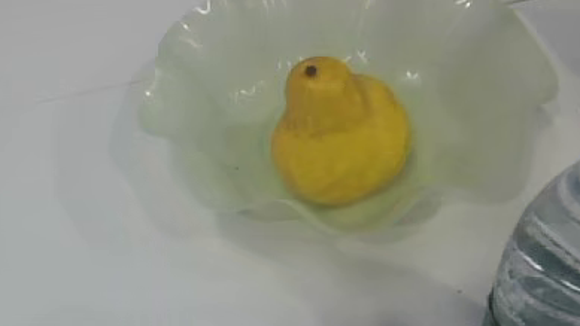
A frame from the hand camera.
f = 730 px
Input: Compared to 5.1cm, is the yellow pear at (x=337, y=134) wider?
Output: yes
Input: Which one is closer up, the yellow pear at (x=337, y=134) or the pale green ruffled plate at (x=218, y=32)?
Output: yellow pear
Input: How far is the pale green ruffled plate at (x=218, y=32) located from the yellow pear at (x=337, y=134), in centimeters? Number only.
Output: 12.8
